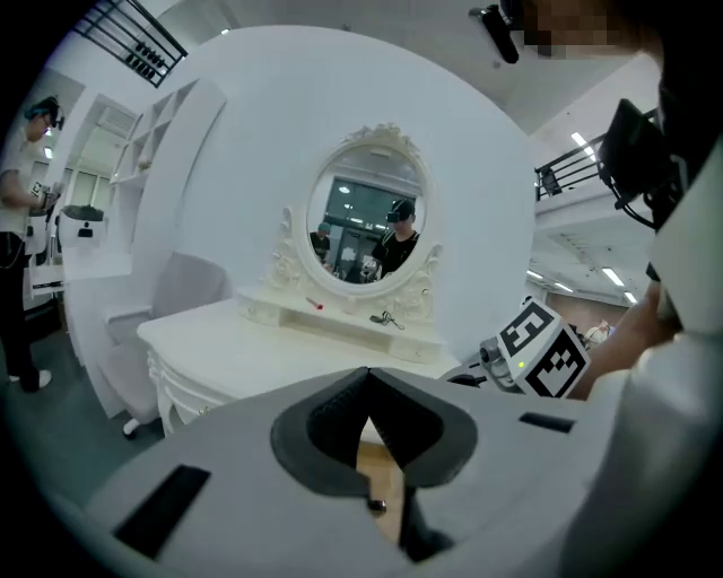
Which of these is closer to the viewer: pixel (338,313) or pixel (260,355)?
pixel (260,355)
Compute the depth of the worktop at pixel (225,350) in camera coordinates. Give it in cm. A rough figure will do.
33
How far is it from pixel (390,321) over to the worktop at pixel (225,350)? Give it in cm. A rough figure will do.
50
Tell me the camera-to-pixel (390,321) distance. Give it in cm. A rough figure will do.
59
